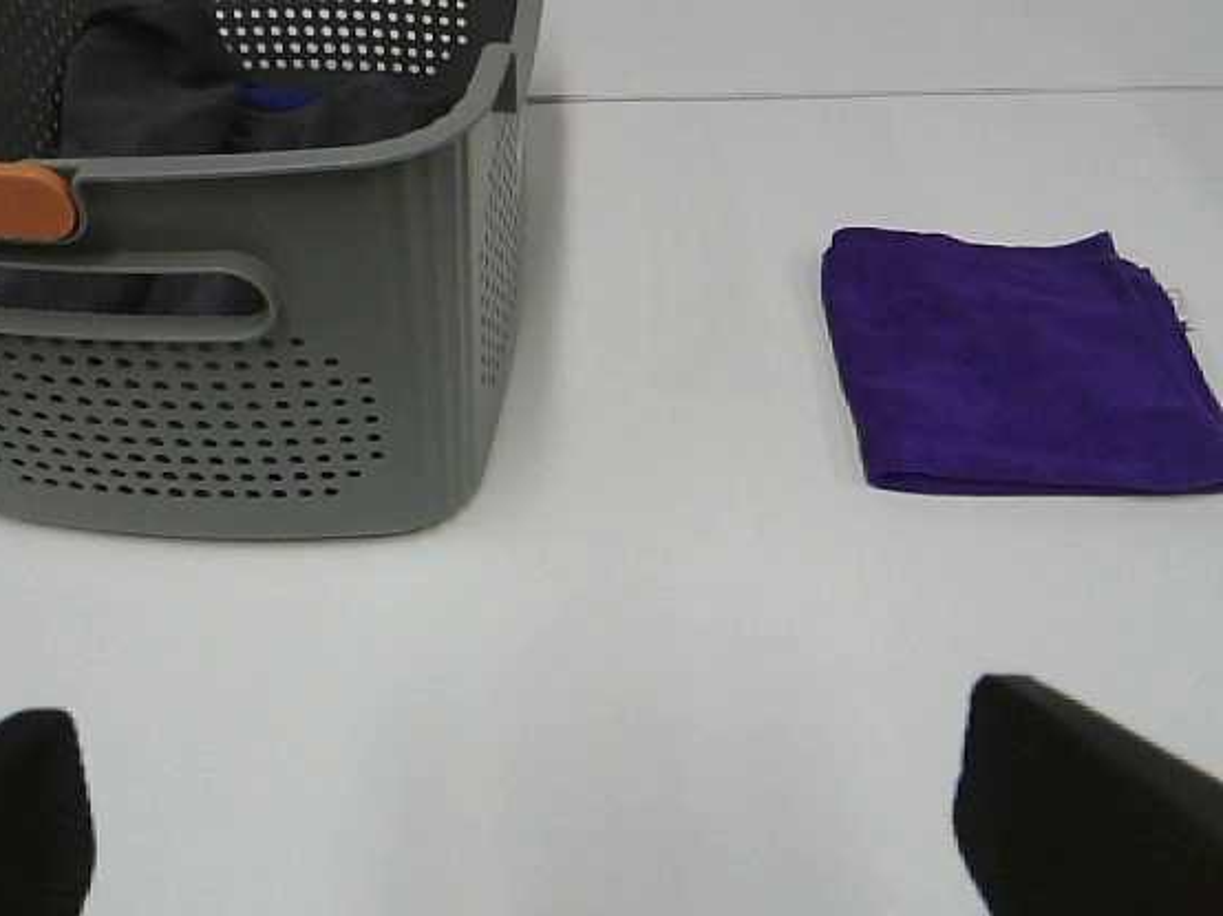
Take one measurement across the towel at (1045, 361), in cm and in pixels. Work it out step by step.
True size ≈ 15.4 cm
Endpoints: (837, 361), (1197, 361)
Size in the image = 1197 − 837 = 360 px
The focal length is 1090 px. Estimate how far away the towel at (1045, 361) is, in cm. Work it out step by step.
Distance = focal length × true size ÷ size in the image = 1090 × 15.4 ÷ 360 = 46.6 cm
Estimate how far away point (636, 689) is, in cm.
38.2
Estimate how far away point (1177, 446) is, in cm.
44.4
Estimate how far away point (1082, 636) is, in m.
0.40
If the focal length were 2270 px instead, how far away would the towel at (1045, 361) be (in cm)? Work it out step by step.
Distance = focal length × true size ÷ size in the image = 2270 × 15.4 ÷ 360 = 97.1 cm
